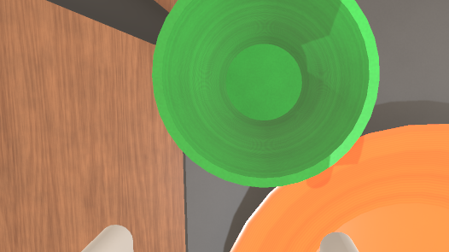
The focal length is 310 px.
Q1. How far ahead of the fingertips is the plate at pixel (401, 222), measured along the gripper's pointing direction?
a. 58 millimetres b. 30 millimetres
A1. a

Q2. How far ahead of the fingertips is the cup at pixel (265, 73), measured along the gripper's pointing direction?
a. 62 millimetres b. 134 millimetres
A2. a

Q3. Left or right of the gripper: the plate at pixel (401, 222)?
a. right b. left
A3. a

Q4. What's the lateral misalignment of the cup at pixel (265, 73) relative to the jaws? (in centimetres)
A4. right by 1.6 centimetres

